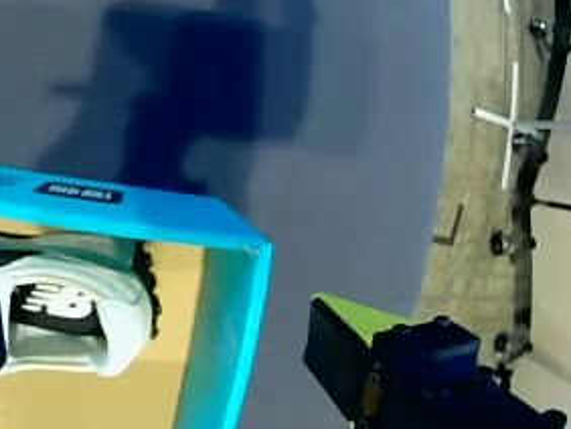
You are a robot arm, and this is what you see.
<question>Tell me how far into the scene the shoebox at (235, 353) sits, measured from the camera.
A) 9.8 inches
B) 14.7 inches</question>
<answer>A</answer>
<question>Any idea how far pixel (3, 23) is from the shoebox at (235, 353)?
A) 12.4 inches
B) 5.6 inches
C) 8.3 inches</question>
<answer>A</answer>
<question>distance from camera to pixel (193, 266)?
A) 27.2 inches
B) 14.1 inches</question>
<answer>B</answer>
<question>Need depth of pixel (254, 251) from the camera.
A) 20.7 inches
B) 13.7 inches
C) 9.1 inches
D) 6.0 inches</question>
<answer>C</answer>
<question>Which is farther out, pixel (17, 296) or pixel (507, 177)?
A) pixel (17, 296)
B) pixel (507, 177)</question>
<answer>B</answer>
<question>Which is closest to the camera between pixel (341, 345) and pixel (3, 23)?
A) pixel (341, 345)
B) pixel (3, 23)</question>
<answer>A</answer>
